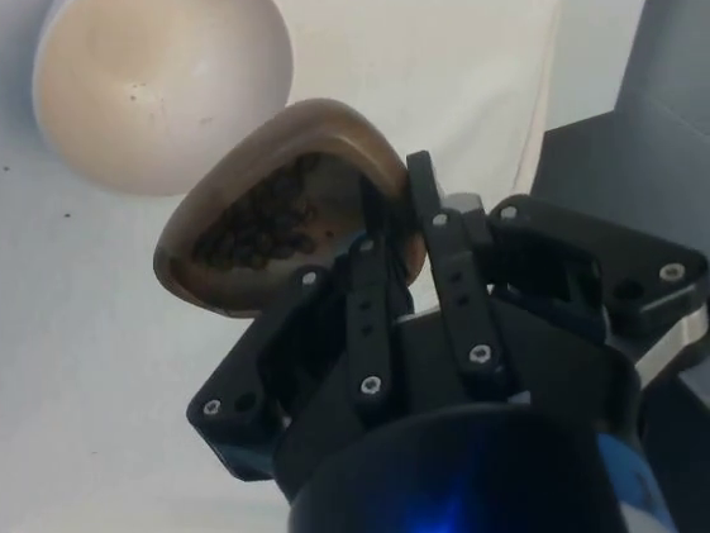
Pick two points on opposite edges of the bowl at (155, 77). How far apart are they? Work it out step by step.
True size: about 11.8 cm
Edge pixels: (33, 90), (289, 90)
Size in pixels = 289 - 33 = 256 px
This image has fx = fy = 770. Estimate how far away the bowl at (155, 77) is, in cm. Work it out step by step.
Depth = focal length * true size / size in pixels = 770 * 11.8 / 256 = 35.5 cm
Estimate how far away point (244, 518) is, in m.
0.751
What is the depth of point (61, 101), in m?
0.349
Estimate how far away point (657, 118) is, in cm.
117.2
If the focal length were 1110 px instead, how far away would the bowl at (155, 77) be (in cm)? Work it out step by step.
Depth = focal length * true size / size in pixels = 1110 * 11.8 / 256 = 51.2 cm
